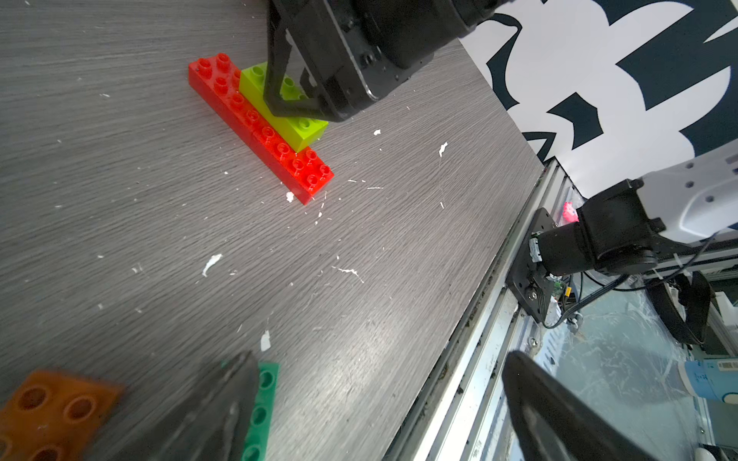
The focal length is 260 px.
The scene depth at the lime brick at 287,123 is 198 millimetres.
The scene depth at the surface at 529,31 is 534 millimetres.
The scene depth at the surface at 236,410 is 84 millimetres.
The scene depth at the surface at 554,266 is 360 millimetres.
The scene depth at the surface at 468,189 is 372 millimetres.
The scene depth at the surface at 320,161 is 227 millimetres.
